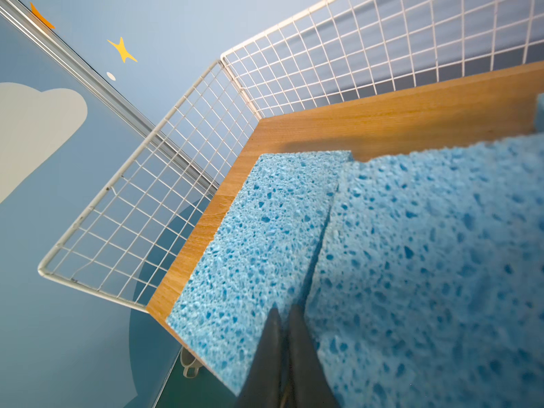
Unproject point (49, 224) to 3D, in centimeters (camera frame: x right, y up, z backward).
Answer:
(-47.4, -4.0, -50.3)

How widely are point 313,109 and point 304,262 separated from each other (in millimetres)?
150

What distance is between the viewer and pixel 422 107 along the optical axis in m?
0.143

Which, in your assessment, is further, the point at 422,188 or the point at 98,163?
the point at 98,163

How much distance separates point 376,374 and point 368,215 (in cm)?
5.5

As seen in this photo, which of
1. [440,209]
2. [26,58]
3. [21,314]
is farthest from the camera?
[21,314]

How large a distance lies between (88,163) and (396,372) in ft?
2.232

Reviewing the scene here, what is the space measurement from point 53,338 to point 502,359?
74.9 centimetres

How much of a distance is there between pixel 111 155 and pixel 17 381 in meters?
0.467

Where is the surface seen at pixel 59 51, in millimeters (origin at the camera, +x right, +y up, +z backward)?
(-432, 288, -463)

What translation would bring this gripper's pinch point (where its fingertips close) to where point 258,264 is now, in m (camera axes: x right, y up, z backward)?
(-0.010, 0.018, -0.023)

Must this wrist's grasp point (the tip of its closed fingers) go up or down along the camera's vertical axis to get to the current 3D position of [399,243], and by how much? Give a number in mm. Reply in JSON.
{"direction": "up", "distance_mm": 32}

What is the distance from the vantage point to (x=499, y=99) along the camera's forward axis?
118 millimetres

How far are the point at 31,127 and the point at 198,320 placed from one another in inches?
23.58

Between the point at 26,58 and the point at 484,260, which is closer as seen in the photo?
the point at 484,260

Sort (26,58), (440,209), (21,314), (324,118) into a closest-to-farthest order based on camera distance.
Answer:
(440,209) < (324,118) < (26,58) < (21,314)

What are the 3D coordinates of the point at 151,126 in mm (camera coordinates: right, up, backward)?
(-320, 194, -612)

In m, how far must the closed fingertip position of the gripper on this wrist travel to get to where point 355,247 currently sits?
0.044

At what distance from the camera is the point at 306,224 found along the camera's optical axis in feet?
0.386

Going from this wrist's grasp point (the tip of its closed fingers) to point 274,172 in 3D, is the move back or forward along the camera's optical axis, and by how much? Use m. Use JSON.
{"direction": "forward", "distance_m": 0.053}

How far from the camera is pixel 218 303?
0.400 feet

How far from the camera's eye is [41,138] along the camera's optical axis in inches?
18.94

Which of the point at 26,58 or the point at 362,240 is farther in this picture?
the point at 26,58

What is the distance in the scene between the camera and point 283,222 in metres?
0.126

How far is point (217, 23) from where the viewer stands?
0.305 meters

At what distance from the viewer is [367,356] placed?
77 millimetres

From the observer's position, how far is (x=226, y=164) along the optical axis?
626 millimetres
